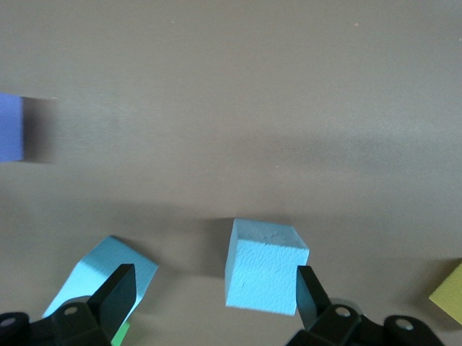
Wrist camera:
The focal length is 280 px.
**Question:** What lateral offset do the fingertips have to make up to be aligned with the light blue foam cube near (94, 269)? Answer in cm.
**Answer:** left: 10.4

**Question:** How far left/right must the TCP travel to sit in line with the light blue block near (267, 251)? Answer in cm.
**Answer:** right: 3.8

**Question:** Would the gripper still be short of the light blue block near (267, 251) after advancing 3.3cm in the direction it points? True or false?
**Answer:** True.

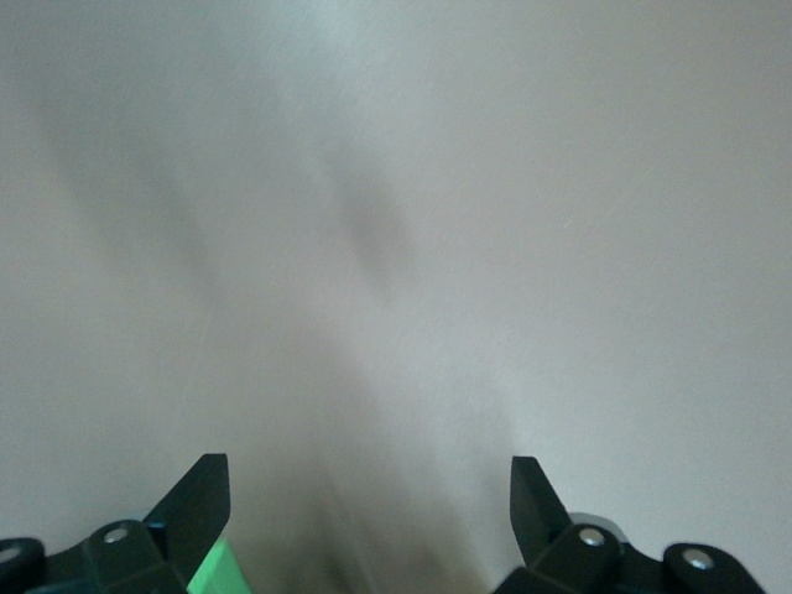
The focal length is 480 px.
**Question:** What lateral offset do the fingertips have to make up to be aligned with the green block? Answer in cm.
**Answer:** left: 9.2

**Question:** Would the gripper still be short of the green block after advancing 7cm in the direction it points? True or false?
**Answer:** True.

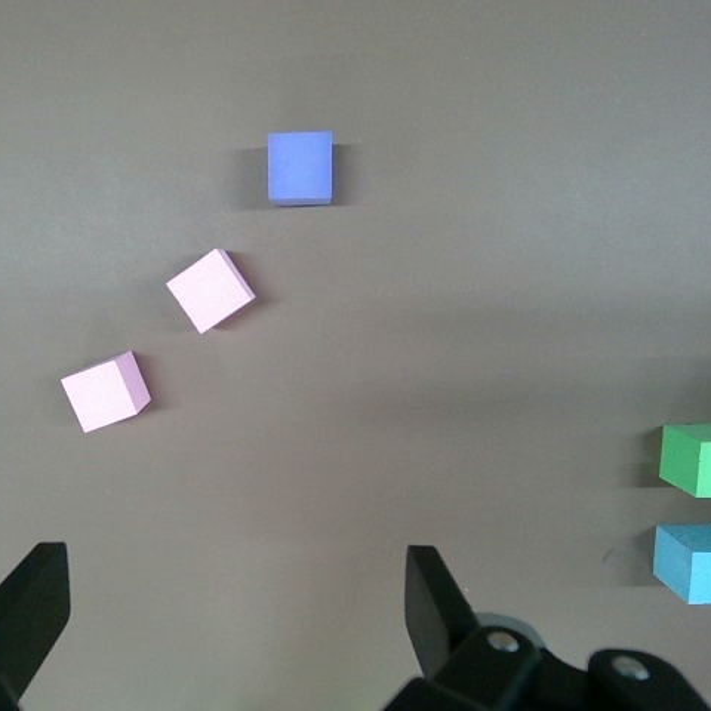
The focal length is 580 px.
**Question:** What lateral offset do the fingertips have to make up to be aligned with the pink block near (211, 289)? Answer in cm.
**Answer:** left: 5.0

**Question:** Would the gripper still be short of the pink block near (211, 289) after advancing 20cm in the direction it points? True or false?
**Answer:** True.

